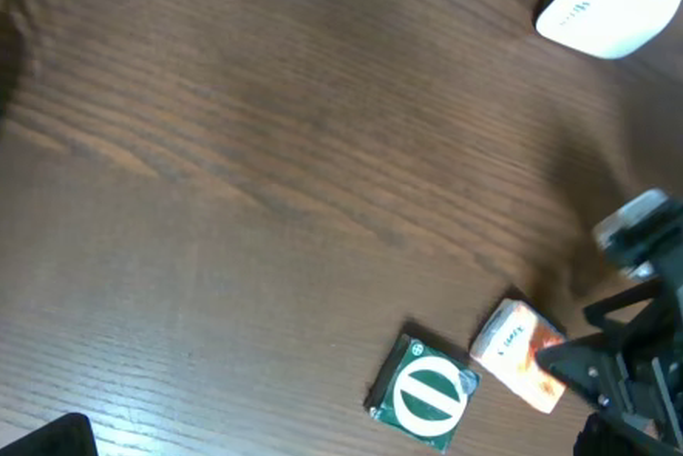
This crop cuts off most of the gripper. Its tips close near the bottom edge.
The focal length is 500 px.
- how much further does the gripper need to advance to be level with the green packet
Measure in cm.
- About 21cm, forward only.
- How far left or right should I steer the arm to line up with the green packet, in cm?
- Should be 7cm right.
